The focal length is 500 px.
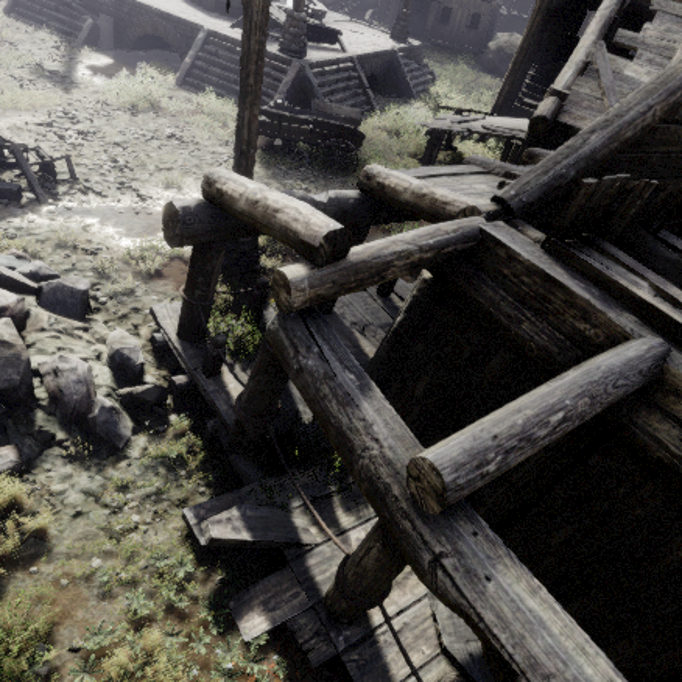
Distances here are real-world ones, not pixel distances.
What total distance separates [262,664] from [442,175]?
22.3ft

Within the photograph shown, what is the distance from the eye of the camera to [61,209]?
407 inches

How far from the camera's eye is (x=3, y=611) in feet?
13.8

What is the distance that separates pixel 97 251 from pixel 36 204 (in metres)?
2.10

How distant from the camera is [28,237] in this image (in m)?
9.32

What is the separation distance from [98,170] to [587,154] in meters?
10.6

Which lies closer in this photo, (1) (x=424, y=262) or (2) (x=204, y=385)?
(1) (x=424, y=262)

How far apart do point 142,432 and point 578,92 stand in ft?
48.5

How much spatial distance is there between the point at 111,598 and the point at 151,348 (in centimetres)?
409

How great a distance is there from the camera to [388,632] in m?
4.78

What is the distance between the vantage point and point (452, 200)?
6206 millimetres

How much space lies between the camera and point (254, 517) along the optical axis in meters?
5.20

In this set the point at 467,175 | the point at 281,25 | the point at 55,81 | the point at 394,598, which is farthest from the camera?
the point at 281,25

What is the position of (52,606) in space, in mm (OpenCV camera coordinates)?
(-2667, 2459, 4346)

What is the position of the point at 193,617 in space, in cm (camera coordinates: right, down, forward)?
(-143, 270, 458)

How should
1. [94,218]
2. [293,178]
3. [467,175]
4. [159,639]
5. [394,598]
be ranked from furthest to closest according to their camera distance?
[293,178], [94,218], [467,175], [394,598], [159,639]

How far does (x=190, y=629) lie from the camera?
445 cm

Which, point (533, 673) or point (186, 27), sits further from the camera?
point (186, 27)

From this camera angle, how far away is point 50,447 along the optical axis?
5.70m

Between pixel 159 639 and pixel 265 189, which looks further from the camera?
pixel 265 189

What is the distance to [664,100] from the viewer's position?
583 centimetres

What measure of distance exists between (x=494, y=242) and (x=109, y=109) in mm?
13855

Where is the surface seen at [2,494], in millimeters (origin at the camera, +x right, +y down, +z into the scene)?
(-3443, 1574, 4904)
